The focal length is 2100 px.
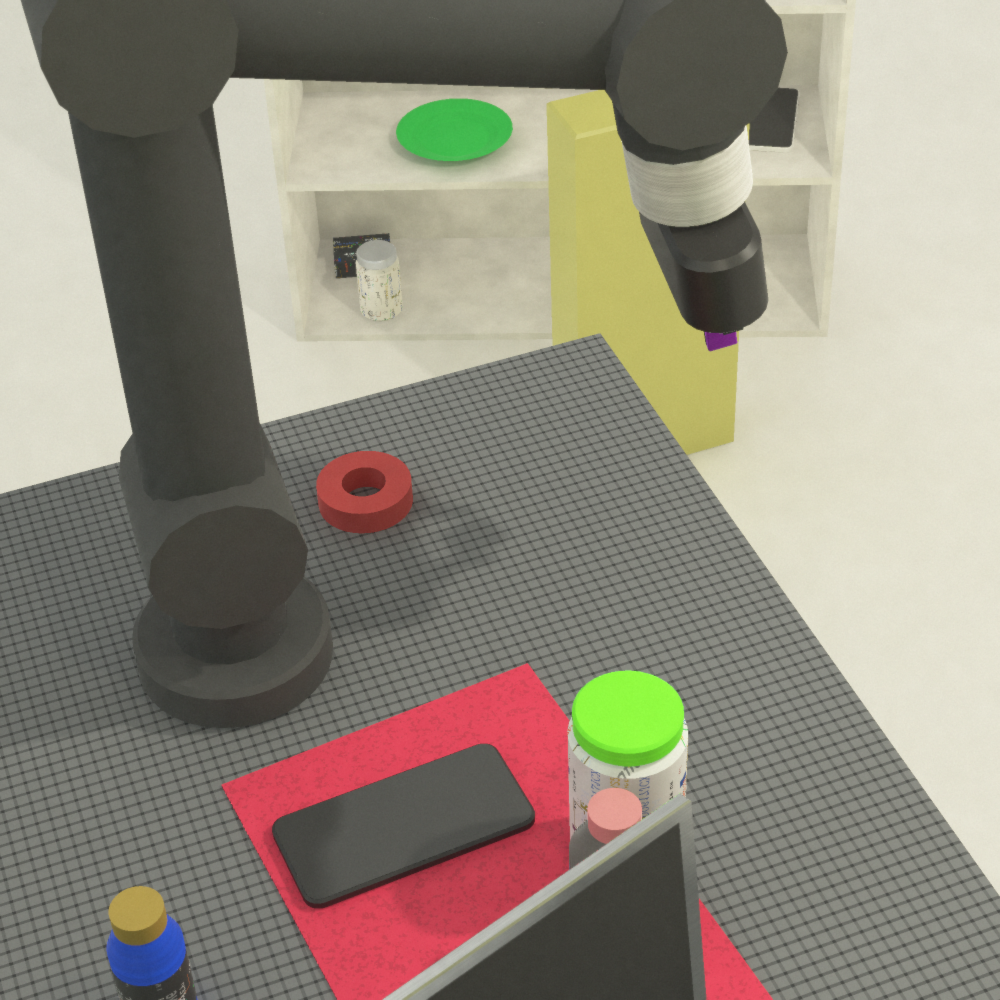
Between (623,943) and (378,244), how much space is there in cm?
211.5

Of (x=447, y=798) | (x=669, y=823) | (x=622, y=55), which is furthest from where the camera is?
(x=447, y=798)

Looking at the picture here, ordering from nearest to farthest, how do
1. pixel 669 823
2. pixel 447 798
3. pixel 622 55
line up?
pixel 669 823 → pixel 622 55 → pixel 447 798

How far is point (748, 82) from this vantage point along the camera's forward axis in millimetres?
1163

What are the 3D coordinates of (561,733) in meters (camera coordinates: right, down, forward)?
(0.040, 0.151, 1.355)

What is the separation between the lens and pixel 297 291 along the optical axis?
3.020m

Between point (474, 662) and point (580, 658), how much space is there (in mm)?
71

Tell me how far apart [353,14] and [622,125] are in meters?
0.197

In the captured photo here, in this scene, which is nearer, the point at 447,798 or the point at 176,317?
the point at 176,317

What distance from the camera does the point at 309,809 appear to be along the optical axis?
1.304m

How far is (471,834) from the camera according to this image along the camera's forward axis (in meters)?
1.285

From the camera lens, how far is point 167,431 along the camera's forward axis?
48.66 inches

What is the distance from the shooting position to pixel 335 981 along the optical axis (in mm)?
1218

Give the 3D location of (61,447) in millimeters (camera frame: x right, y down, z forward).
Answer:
(-610, -73, 2919)

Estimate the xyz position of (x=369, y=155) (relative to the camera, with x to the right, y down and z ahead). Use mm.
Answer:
(-183, -483, 2946)

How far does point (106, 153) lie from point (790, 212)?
7.204 feet

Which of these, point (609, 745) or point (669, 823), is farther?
point (609, 745)

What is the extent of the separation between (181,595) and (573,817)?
0.908ft

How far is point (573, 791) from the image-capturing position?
4.009ft

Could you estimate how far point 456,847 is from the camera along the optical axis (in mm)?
1278

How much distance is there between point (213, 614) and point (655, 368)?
149.1 centimetres

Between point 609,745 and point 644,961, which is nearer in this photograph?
point 644,961

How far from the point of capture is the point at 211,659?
1.364 m
